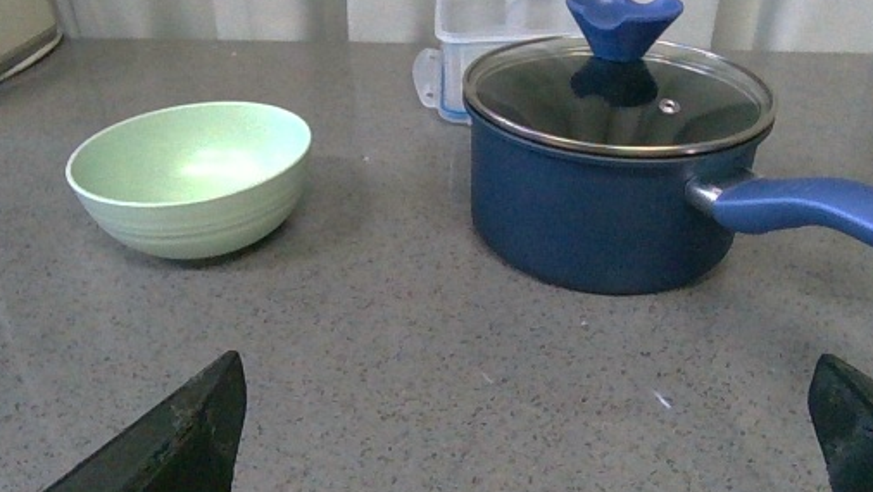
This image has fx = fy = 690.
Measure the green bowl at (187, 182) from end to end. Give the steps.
True size ≈ 12.3 cm
Endpoints: (68, 180), (304, 180)
Apparent size = 304 − 68 = 236 px
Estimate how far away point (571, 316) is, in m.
0.346
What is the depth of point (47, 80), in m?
0.660
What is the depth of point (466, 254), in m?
0.394
